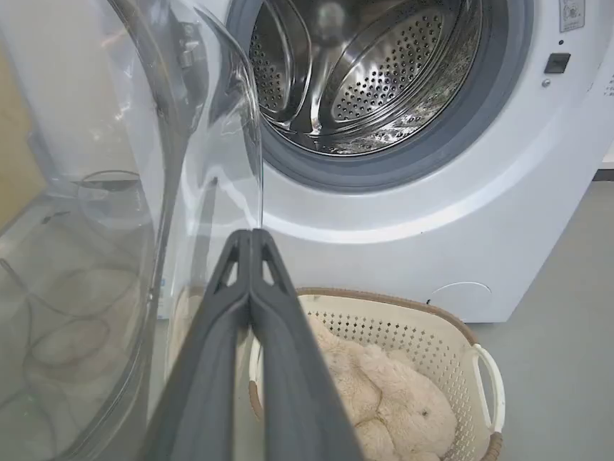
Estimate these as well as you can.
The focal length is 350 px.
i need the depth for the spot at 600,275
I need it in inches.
33.0 in.
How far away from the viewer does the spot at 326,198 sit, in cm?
About 51.1 cm.
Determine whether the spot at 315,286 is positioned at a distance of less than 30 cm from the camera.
No
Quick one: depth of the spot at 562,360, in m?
About 0.673 m.
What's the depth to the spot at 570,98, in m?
I'd estimate 0.435 m.
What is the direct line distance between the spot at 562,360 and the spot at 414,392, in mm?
It's about 364 mm.
